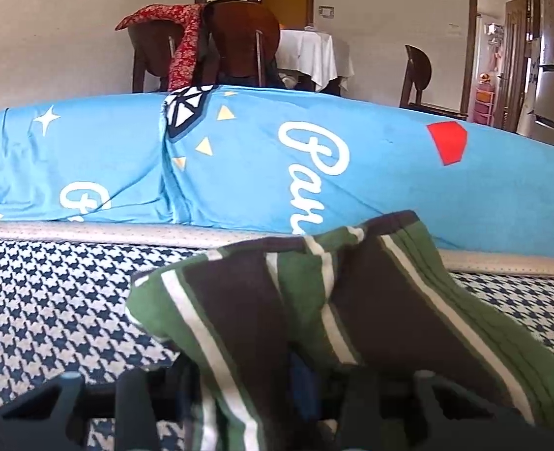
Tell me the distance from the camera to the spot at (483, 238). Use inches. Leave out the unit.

17.1

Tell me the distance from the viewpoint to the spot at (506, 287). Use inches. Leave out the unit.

15.1

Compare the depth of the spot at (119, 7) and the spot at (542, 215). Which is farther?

spot at (119, 7)

